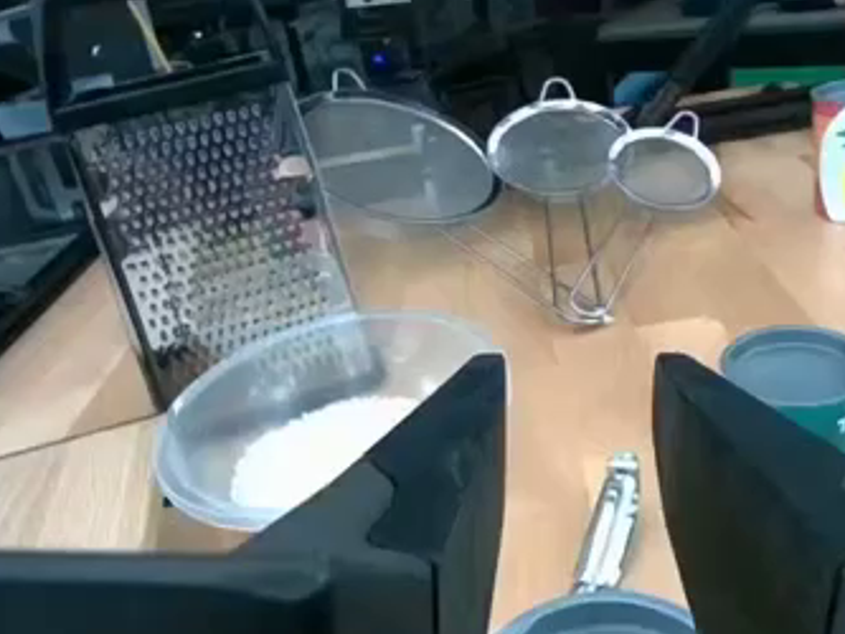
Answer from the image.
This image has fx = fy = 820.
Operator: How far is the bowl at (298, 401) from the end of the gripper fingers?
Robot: The gap from the gripper tips to the bowl at (298, 401) is around 34.2 cm.
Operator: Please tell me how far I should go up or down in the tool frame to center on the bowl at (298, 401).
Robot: For the arm to point straight at the bowl at (298, 401), its up/down shift in the gripper frame is 16.8 cm down.
